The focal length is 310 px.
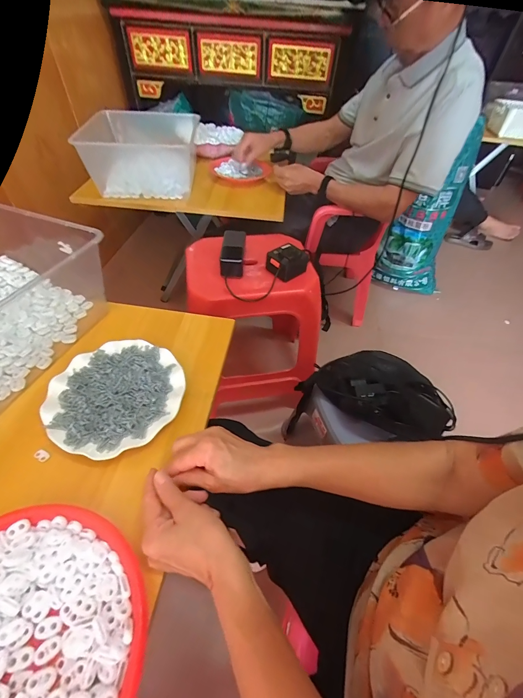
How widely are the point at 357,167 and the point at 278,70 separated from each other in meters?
0.740

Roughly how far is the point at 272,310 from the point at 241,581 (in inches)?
20.92

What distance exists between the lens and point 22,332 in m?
0.507

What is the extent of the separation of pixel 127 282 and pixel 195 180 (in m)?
0.453

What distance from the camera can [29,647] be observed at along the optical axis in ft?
0.909

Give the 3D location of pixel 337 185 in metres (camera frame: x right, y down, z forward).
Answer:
(0.210, -0.452, 0.851)

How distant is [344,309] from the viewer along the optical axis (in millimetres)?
1216

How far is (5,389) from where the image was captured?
44.4 centimetres

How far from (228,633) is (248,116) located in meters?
1.619

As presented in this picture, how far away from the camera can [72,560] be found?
1.029 ft

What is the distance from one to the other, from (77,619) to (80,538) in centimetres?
6.7

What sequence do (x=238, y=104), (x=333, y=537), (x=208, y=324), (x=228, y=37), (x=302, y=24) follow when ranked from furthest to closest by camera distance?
(x=238, y=104)
(x=228, y=37)
(x=302, y=24)
(x=208, y=324)
(x=333, y=537)

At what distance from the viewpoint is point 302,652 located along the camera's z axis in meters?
0.428

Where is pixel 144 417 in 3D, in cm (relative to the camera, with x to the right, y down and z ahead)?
(-15.8, 9.2, 41.6)

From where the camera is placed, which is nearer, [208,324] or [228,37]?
[208,324]

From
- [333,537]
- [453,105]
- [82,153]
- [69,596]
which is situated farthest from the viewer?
[82,153]

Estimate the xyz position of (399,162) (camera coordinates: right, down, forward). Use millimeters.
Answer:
(368, -494, 819)

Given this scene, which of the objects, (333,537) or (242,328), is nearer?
(333,537)

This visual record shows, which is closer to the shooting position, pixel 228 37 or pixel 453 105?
pixel 453 105

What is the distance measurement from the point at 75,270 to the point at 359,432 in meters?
0.631

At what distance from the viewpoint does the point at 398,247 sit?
4.123ft

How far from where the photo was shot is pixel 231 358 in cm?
110.6

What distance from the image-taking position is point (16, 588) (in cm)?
29.0
